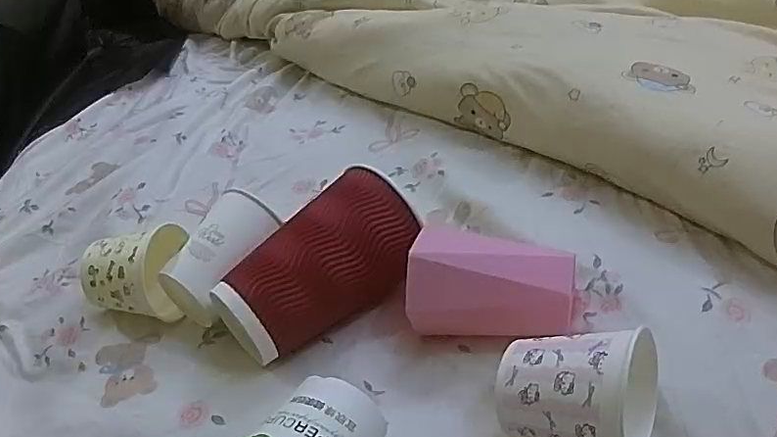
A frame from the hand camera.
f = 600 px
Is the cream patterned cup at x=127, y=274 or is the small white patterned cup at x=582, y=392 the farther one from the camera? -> The cream patterned cup is more distant.
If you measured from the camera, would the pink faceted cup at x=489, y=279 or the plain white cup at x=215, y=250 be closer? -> The pink faceted cup is closest.
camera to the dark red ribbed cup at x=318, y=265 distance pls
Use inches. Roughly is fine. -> It's about 14 in away.
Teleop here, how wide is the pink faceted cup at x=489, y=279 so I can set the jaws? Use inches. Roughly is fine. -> My estimate is 2 in.
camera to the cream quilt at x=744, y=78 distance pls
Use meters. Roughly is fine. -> I'd estimate 0.41 m.
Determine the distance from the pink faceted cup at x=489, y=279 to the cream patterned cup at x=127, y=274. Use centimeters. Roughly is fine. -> 24 cm or so.
